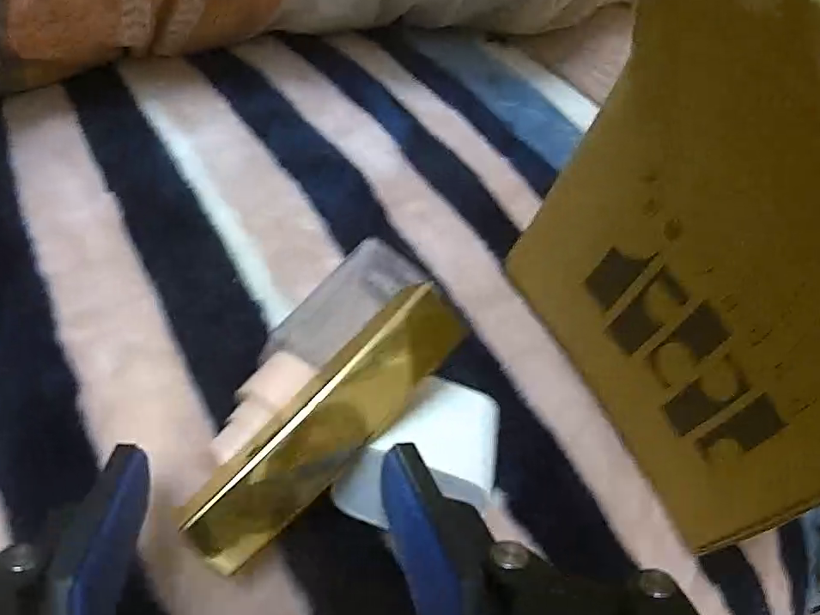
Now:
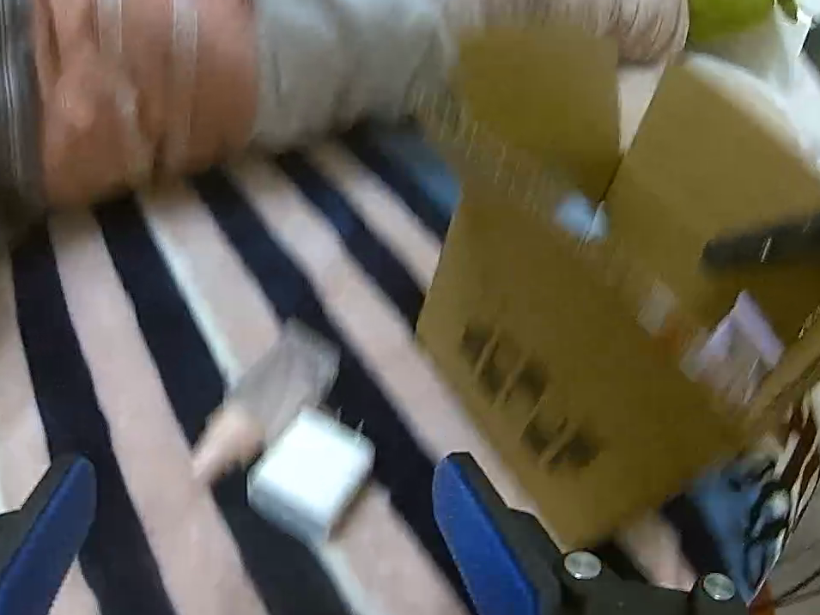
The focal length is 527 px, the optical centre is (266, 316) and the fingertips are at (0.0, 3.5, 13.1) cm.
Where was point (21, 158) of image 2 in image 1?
out of view
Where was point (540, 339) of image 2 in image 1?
[725, 278]
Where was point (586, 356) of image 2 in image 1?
[796, 303]
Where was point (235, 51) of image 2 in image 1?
out of view
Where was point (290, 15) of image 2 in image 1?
out of view
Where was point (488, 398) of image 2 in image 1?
[618, 356]
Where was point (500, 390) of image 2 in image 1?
[642, 345]
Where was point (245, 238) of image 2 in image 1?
[271, 128]
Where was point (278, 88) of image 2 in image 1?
out of view
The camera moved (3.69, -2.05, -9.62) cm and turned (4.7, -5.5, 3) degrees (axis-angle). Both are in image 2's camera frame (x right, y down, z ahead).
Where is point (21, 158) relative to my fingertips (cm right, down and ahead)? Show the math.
Match in image 1: out of view, so can't triangulate
Estimated depth ≈ 28.2 cm
Right of the camera ≈ -14.7 cm
Down from the camera ≈ -9.5 cm
From the fingertips = (right, down, depth) - fingertips = (-14.7, -9.5, 28.2) - (0.0, 3.5, 13.1) = (-14.7, -13.0, 15.1) cm
Between the fingers? no
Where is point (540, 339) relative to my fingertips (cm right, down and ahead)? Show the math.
Match in image 1: (725, 278)
Lens distortion: too large to triangulate
Estimated depth ≈ 19.9 cm
Right of the camera ≈ 11.4 cm
Down from the camera ≈ 1.0 cm
From the fingertips = (right, down, depth) - fingertips = (11.4, 1.0, 19.9) - (0.0, 3.5, 13.1) = (11.4, -2.5, 6.8) cm
Between the fingers? no
